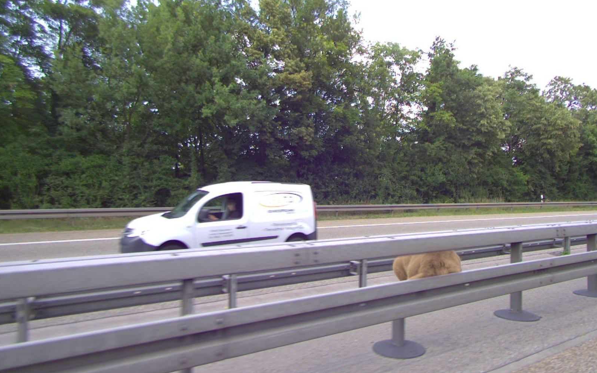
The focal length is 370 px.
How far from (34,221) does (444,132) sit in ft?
83.1

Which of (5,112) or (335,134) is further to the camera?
(335,134)

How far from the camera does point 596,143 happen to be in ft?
126

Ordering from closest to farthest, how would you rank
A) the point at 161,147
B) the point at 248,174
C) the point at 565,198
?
the point at 161,147 → the point at 248,174 → the point at 565,198

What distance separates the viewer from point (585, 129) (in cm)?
3672

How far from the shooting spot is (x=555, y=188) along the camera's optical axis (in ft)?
123

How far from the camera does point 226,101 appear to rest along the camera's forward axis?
1644cm

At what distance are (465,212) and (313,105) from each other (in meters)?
11.9

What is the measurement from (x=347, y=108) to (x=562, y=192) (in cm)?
2877

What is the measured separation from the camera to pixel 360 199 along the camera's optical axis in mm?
9314

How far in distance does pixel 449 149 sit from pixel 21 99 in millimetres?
26140

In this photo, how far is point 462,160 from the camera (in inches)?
1090

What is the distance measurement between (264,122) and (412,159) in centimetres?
1346

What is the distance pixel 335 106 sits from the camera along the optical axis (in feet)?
67.7

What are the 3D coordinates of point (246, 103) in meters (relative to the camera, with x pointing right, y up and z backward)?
(-2.29, 3.51, -16.28)

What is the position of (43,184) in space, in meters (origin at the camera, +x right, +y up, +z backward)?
(-11.03, 0.08, -16.27)

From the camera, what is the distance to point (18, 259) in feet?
28.4

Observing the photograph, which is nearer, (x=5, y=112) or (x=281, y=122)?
(x=5, y=112)

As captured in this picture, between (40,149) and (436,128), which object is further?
(436,128)

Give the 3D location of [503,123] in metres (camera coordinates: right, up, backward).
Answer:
(15.46, 4.52, -27.07)

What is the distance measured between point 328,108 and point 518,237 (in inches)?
665

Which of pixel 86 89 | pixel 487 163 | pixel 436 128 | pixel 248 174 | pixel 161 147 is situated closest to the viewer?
pixel 86 89

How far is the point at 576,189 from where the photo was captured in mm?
37392
